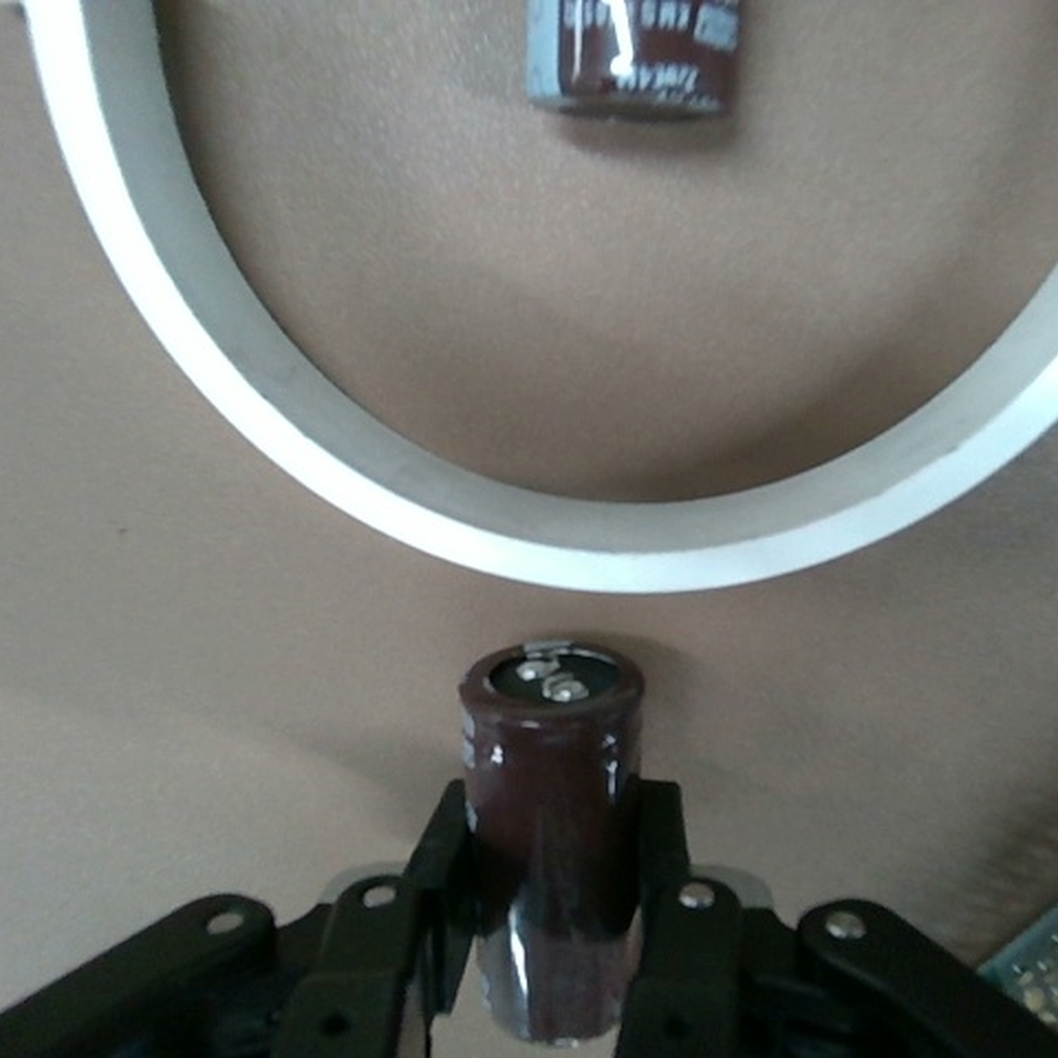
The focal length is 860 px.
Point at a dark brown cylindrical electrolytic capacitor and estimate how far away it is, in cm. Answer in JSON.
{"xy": [549, 706], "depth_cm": 13.8}
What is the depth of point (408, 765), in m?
0.174
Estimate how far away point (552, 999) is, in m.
0.141
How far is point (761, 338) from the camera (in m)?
0.143
